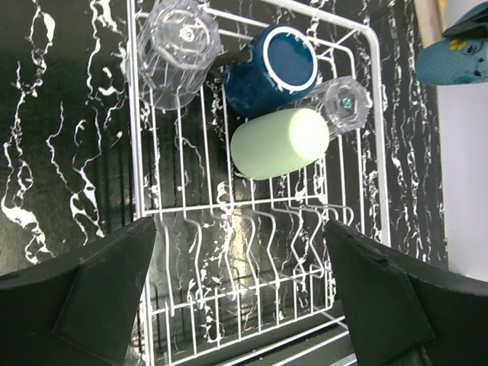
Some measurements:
the navy mug width estimate: 0.075 meters
the green tumbler distance to camera: 0.305 meters
width of the green tumbler: 0.067 meters
physical length of the navy mug: 0.113 meters
